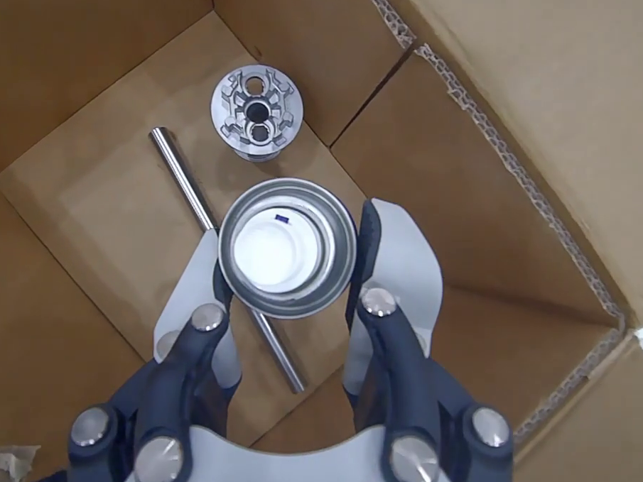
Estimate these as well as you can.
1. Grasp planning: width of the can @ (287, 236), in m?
roughly 0.039 meters
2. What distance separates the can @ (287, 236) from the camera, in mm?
roughly 92 millimeters
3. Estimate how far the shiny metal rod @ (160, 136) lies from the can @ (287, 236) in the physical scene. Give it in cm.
roughly 20.1 centimeters
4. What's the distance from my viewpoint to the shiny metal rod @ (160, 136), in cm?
roughly 25.2 centimeters
